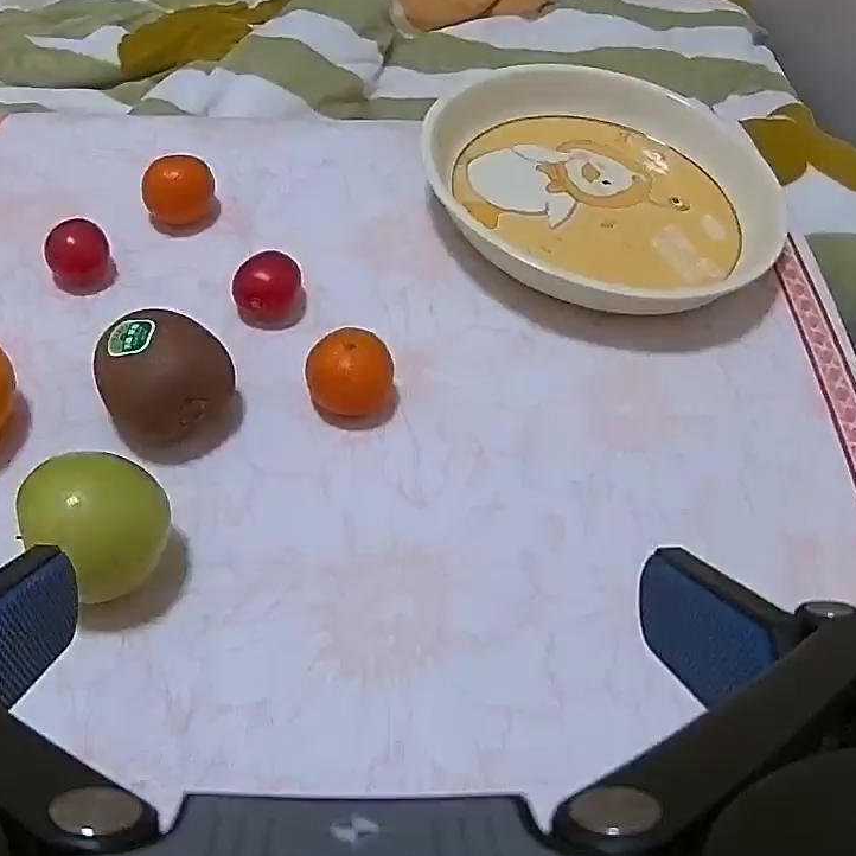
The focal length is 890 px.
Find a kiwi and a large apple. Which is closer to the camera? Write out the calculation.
Kiwi: at (164, 372), depth: about 33.5 cm
Large apple: at (91, 506), depth: about 28.0 cm
Comparison: 28.0 < 33.5
Answer: large apple
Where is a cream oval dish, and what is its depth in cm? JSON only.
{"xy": [606, 191], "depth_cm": 47.4}
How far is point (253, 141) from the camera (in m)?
0.499
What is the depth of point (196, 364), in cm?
33.9
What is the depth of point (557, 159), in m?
0.492
